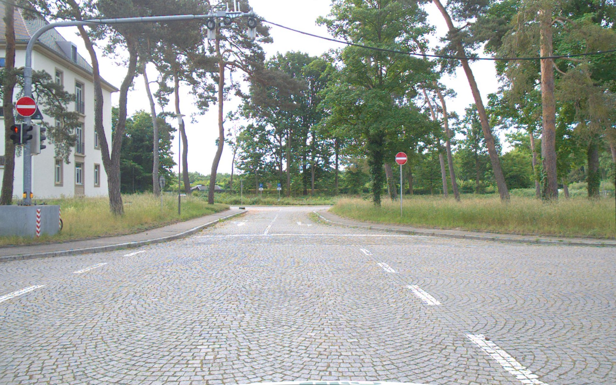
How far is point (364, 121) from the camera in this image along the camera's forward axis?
29.6 metres

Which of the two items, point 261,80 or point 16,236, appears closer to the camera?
point 16,236

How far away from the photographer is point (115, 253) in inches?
534

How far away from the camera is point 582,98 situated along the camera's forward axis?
72.4 feet

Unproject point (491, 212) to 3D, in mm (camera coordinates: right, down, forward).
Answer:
(7238, 877, 21016)

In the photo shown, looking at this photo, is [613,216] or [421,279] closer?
[421,279]

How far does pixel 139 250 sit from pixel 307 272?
6543mm

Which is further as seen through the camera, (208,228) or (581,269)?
(208,228)

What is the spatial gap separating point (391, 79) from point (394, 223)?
29.2 ft

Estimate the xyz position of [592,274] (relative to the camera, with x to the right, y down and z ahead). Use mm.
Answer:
(5200, 1508, 9627)

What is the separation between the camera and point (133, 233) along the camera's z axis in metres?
19.1

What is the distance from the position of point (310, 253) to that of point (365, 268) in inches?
109

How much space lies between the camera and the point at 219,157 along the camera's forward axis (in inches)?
1798

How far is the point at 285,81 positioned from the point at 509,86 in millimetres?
24961

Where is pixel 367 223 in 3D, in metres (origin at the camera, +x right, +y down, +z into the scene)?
(2.70, 1.62, 25.91)

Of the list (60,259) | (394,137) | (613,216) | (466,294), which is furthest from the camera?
(394,137)

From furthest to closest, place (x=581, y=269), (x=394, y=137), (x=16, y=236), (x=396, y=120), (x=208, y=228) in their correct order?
(x=394, y=137) → (x=396, y=120) → (x=208, y=228) → (x=16, y=236) → (x=581, y=269)

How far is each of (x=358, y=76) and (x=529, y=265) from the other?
1941cm

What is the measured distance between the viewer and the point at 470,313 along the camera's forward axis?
660 centimetres

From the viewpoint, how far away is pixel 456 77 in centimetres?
2917

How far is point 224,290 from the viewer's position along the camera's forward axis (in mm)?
8038

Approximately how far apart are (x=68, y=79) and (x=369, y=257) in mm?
40506

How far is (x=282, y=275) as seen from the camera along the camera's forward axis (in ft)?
31.0
